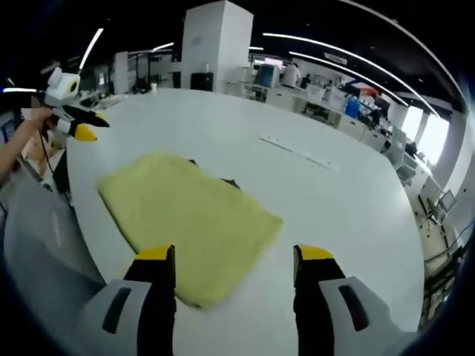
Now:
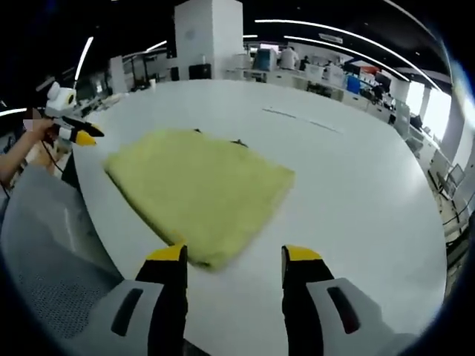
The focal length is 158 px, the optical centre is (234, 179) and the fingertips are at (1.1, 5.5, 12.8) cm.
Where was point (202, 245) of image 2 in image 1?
[192, 286]
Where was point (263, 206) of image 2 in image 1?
[251, 253]
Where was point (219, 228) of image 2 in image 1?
[208, 274]
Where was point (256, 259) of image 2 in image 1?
[241, 301]
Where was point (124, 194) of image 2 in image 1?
[116, 222]
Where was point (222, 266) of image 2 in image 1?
[211, 307]
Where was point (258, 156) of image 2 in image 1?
[249, 200]
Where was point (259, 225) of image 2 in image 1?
[246, 271]
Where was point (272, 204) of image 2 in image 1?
[259, 251]
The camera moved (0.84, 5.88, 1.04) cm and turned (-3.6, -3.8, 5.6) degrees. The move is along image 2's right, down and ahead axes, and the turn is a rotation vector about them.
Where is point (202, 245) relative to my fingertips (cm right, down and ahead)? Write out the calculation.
Match in image 1: (192, 286)
Lens distortion: too large to triangulate
Depth ~ 16.3 cm
Right of the camera ~ -3.6 cm
Down from the camera ~ 7.4 cm
Offset = (right, down, depth) - fingertips = (-3.6, 7.4, 16.3) - (1.1, 5.5, 12.8) = (-4.7, 1.9, 3.5) cm
Between the fingers? no
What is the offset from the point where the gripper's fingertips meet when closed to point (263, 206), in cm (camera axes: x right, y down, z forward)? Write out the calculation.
Match in image 1: (251, 253)
Lens distortion: too large to triangulate
Depth ~ 20.1 cm
Right of the camera ~ 3.8 cm
Down from the camera ~ 3.6 cm
Offset = (right, down, depth) - fingertips = (3.8, 3.6, 20.1) - (1.1, 5.5, 12.8) = (2.7, -1.9, 7.3) cm
Between the fingers? no
